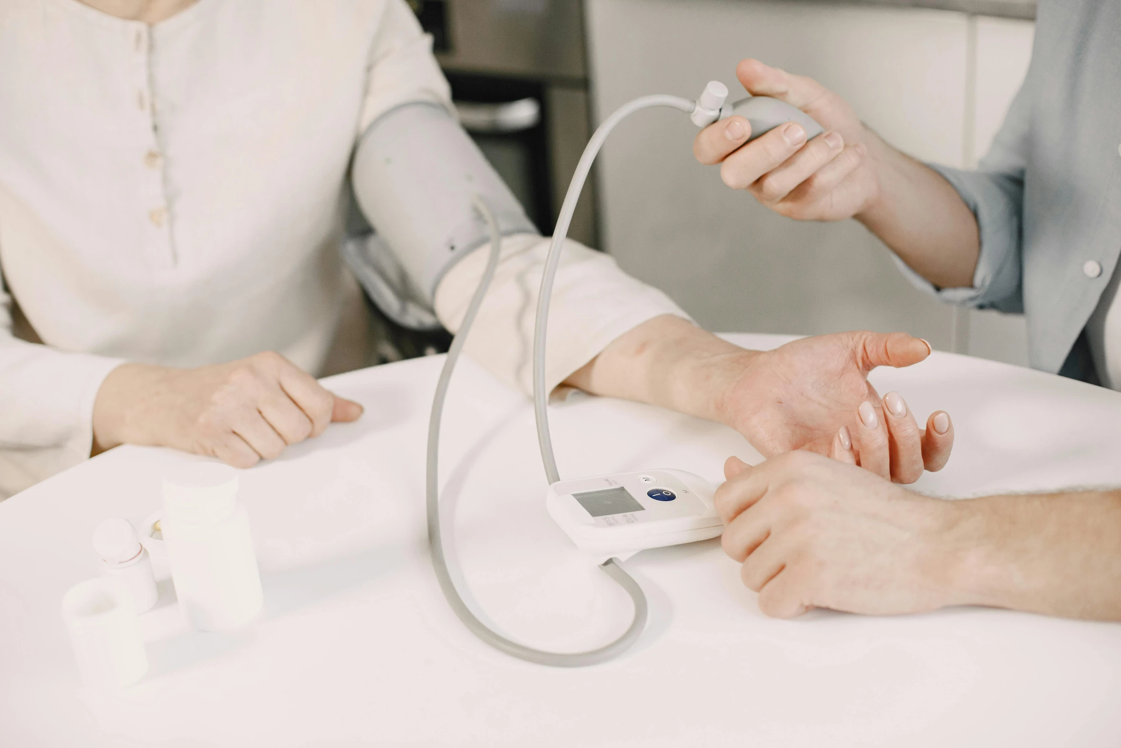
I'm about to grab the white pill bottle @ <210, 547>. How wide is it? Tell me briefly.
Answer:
The white pill bottle @ <210, 547> measures 50 mm across.
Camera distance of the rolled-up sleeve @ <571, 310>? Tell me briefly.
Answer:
The depth of the rolled-up sleeve @ <571, 310> is 1167 mm.
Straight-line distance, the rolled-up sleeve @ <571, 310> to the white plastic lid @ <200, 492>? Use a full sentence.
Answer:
Measured in 3D, the distance from the rolled-up sleeve @ <571, 310> to the white plastic lid @ <200, 492> is 434 mm.
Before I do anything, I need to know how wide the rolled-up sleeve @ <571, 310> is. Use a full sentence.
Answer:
From the image, the width of the rolled-up sleeve @ <571, 310> is estimated at 127 mm.
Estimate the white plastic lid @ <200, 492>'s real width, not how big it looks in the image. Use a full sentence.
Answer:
To fit around the white plastic lid @ <200, 492>, the fingers should spread 42 mm.
